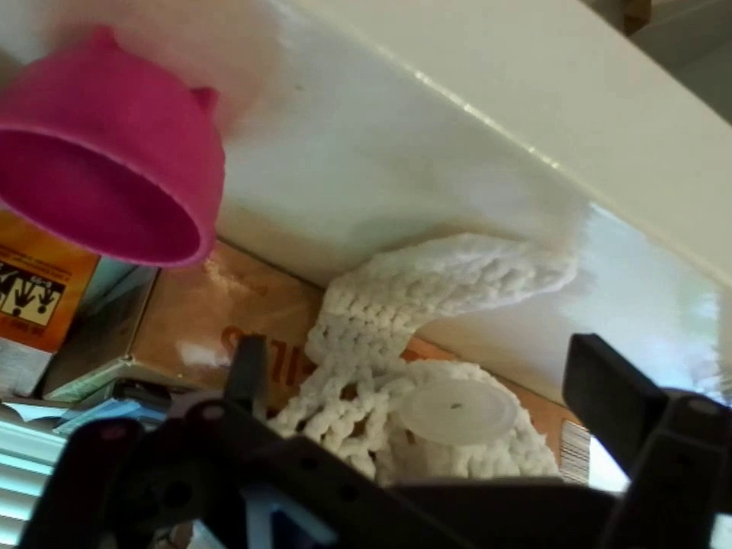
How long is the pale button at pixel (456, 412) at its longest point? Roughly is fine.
4 centimetres.
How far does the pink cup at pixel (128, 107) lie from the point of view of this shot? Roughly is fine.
12 centimetres.
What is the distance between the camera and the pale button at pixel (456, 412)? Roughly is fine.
17 centimetres.
